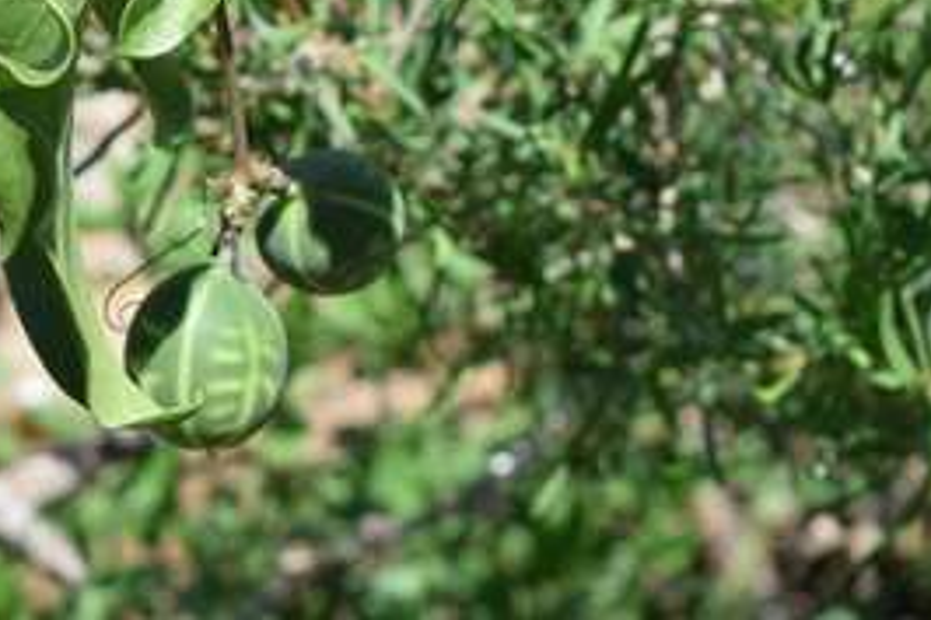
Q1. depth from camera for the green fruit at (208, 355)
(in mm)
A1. 670 mm

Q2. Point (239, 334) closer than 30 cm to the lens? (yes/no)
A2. No

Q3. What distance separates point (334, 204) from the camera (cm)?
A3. 71.4 cm

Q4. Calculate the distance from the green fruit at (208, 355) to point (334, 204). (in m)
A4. 0.053 m

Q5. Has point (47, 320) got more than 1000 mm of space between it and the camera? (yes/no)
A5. No

